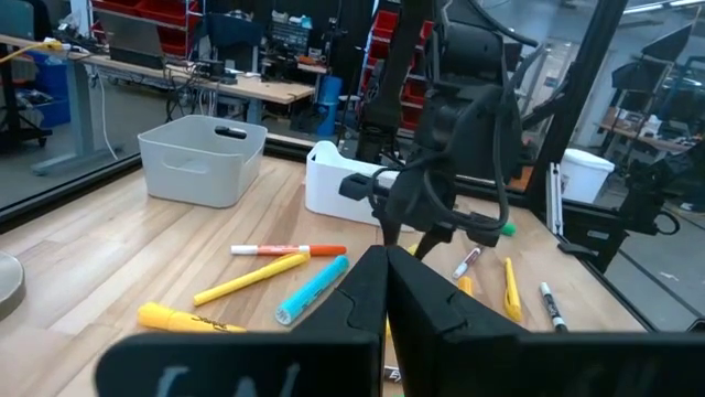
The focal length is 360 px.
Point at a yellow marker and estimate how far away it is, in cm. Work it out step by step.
Pixel: (290, 260)
Edges: (194, 302), (307, 253)
Span in pixels = sqrt((307 - 194)^2 + (302 - 253)^2) = 123 px
Physical span: about 13.4 cm
Distance from the camera = focal length * physical span / span in pixels = 360 * 13.4 / 123 = 39.2 cm
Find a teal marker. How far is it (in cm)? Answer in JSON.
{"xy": [294, 304], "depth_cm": 32.9}
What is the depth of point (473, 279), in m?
0.458
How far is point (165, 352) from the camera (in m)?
0.034
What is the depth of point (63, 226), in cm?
39.6
